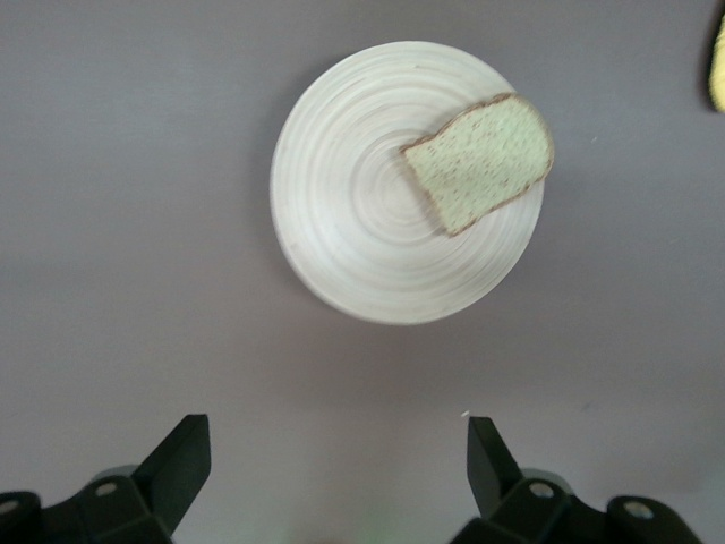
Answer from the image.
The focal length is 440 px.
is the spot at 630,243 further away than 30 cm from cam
yes
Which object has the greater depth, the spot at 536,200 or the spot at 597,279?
spot at 597,279
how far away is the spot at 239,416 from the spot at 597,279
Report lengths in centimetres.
50.9
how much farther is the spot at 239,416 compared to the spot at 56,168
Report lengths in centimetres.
11.5
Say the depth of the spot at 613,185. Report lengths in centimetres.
54.9
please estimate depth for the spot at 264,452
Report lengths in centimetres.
59.6
